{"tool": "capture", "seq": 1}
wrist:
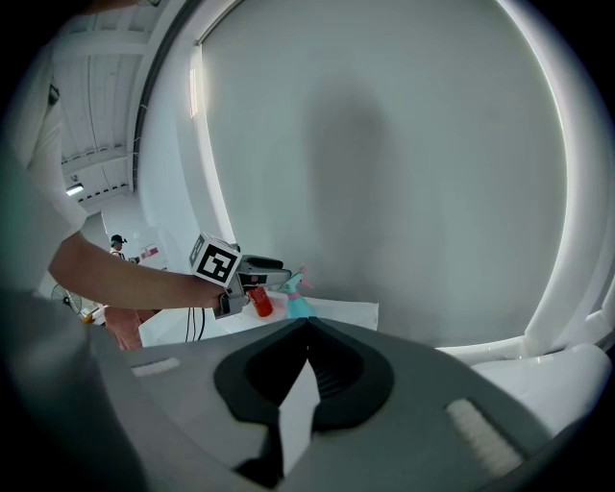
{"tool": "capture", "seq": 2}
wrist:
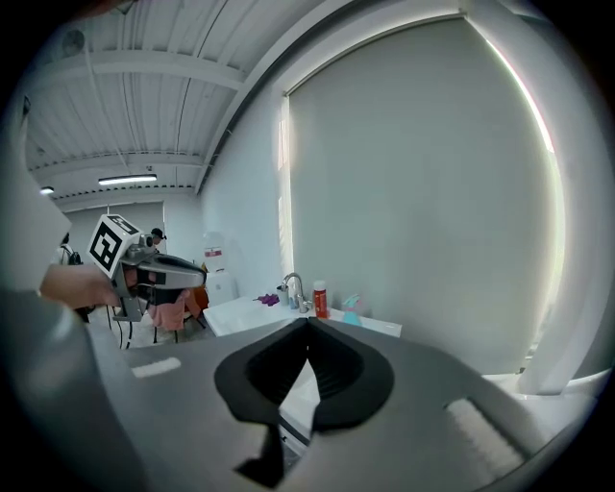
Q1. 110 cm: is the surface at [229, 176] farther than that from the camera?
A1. Yep.

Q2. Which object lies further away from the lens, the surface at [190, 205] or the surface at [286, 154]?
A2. surface at [190, 205]

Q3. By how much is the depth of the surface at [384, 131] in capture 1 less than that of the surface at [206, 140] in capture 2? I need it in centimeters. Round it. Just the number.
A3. 147

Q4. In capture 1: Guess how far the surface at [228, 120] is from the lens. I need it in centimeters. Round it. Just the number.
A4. 50

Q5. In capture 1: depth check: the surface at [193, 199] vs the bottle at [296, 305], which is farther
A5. surface at [193, 199]

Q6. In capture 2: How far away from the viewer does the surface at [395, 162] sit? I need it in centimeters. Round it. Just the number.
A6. 58

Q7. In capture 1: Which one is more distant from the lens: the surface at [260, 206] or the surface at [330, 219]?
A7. surface at [260, 206]

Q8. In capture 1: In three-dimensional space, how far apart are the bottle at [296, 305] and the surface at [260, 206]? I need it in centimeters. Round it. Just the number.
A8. 44

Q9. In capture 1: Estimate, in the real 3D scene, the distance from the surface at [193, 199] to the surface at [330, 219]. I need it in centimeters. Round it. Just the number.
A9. 68

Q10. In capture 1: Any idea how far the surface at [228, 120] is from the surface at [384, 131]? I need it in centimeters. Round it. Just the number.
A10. 68

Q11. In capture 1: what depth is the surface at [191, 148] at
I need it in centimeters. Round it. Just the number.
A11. 56

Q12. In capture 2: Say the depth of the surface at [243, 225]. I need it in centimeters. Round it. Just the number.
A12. 141

